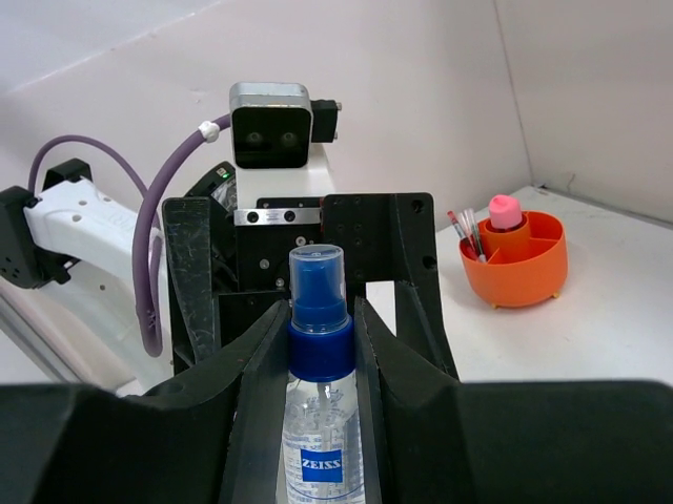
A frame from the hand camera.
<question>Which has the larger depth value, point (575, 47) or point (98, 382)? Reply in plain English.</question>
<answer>Point (98, 382) is deeper.</answer>
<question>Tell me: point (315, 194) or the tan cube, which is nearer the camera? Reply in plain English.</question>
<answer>There isn't a tan cube in this view.</answer>
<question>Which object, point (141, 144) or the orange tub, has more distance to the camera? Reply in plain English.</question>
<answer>Farther: point (141, 144)</answer>
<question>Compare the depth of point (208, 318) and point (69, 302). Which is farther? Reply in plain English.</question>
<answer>Point (69, 302) sits farther back.</answer>
